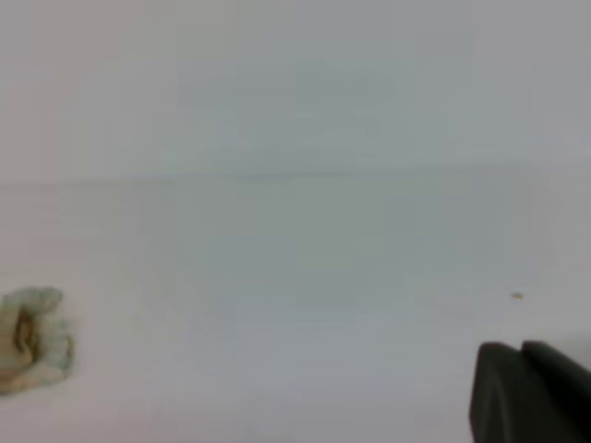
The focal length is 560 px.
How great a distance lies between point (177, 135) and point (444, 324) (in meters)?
0.293

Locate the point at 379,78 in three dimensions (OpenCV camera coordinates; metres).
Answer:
(0.084, -0.142, 0.502)

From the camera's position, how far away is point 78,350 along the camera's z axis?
0.378 metres

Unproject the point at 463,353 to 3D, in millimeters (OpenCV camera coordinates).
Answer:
(123, 80, 391)

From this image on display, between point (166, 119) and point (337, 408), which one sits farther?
point (166, 119)

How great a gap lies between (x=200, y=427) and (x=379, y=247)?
0.728 feet

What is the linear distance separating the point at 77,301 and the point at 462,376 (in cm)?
27.7

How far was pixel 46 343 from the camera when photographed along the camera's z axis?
378 millimetres

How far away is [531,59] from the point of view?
501 mm

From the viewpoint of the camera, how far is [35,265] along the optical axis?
445 mm

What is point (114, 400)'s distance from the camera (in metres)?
0.347

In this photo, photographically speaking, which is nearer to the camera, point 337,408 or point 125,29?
point 337,408

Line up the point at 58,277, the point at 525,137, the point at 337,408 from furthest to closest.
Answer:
the point at 525,137
the point at 58,277
the point at 337,408

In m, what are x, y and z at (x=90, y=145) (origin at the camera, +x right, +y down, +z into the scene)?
(-0.181, -0.086, 0.527)

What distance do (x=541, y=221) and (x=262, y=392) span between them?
0.308 m

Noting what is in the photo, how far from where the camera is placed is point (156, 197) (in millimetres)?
532

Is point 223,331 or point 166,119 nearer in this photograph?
point 223,331

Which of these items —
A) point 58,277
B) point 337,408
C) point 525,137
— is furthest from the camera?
point 525,137

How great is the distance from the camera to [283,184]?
555mm

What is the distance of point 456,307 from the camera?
0.426m

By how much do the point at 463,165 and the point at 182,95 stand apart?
0.282 meters

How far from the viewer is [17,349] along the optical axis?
36.8 cm

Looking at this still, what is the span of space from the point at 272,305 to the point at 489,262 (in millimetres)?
187
